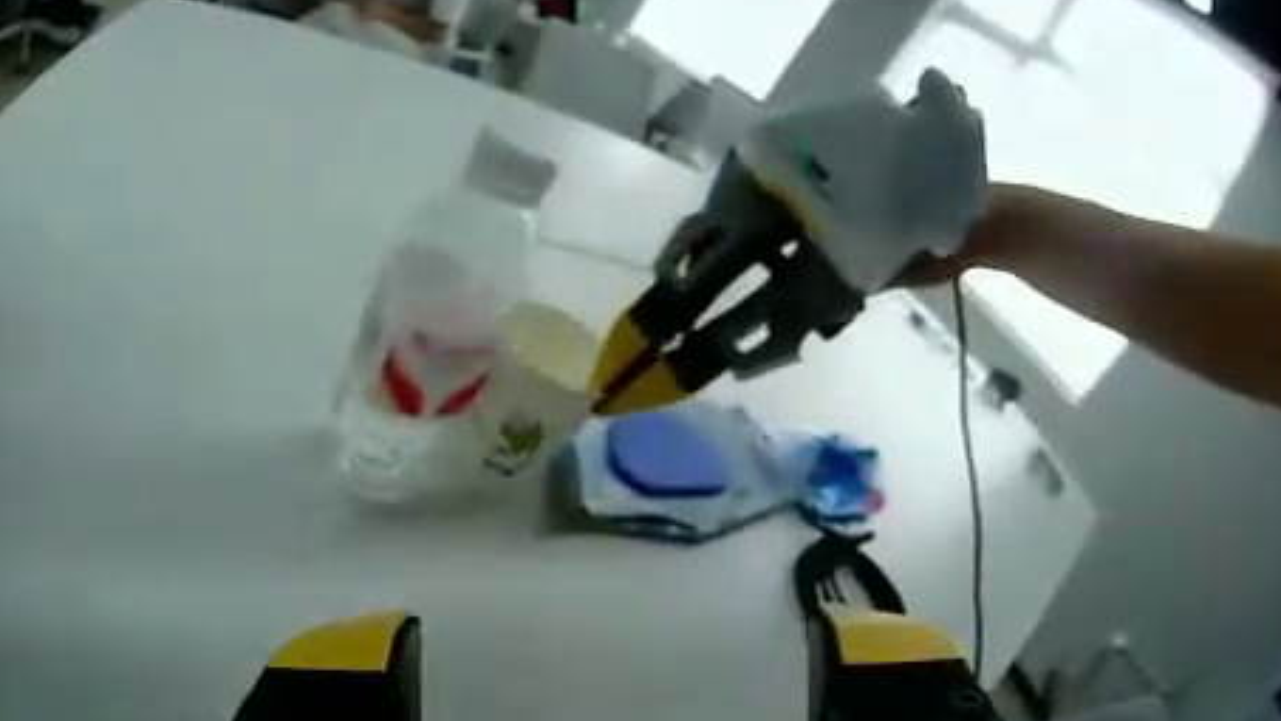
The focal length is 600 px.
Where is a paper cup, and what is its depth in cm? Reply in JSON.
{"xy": [530, 408], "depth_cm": 26.6}
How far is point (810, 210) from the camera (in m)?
0.181
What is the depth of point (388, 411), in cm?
22.9
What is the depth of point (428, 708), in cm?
20.4
